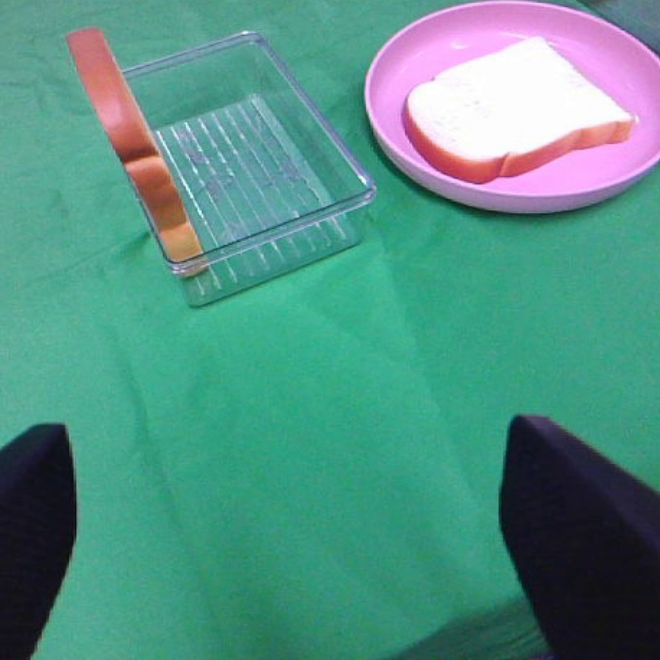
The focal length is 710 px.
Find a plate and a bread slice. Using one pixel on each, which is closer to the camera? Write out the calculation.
Plate: at (458, 33), depth ≈ 56.1 cm
Bread slice: at (513, 108), depth ≈ 49.2 cm
Compare the depths: 49.2 < 56.1
Closer to the camera: bread slice
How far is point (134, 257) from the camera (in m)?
0.466
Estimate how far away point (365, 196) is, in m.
0.419
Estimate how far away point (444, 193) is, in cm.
46.3
